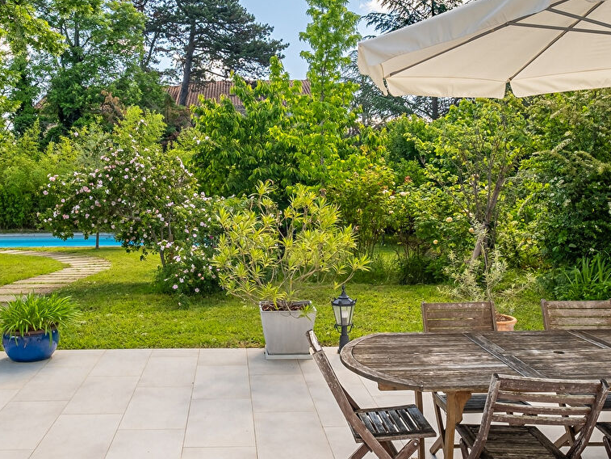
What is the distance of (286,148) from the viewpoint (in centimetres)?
1303

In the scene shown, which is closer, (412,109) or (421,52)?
(421,52)

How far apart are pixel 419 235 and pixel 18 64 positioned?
611 inches

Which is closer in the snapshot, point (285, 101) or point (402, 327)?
point (402, 327)

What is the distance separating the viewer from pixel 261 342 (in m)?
6.12

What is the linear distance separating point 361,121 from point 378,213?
13.2 metres

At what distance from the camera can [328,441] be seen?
12.4ft

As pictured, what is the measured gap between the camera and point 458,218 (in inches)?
338

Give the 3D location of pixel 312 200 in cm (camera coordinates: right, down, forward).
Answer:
(5, -30, 585)

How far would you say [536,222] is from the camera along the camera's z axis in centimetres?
812

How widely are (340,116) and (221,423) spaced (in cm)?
988

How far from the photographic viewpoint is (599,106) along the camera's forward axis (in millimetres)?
7053

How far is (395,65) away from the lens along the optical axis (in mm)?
4075

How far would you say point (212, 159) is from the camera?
13317mm

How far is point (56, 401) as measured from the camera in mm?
4358

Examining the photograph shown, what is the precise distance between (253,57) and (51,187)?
19838mm

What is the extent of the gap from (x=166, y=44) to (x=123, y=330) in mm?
22911

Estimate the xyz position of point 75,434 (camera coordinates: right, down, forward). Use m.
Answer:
(-1.48, 1.29, 3.77)

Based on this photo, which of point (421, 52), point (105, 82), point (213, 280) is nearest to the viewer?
point (421, 52)

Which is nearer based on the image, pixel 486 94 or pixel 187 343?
pixel 486 94

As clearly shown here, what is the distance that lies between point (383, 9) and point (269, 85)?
1091 cm

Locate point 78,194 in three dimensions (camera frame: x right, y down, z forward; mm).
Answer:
(-3346, -526, 8433)

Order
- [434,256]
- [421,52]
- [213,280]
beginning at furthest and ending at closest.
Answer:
[434,256] > [213,280] > [421,52]
